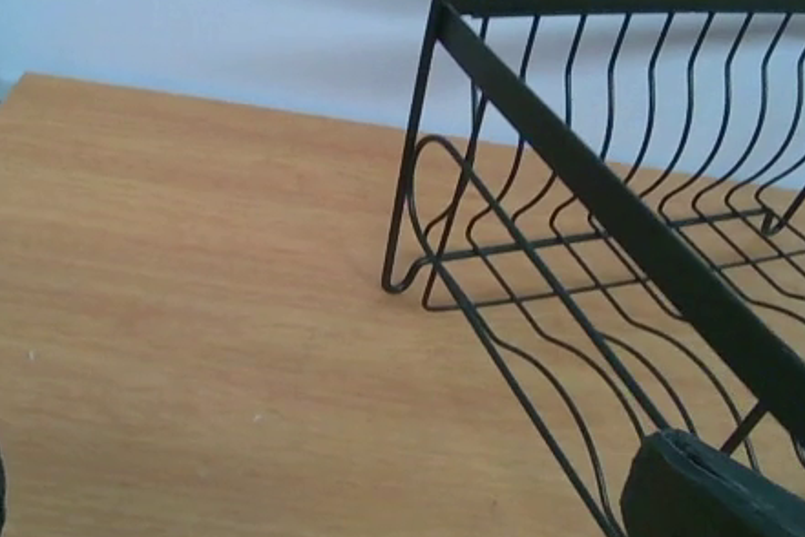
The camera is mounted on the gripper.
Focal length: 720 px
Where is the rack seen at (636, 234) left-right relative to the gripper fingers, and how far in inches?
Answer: right by 3.3
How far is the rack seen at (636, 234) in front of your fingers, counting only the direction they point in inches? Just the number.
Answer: 3.9
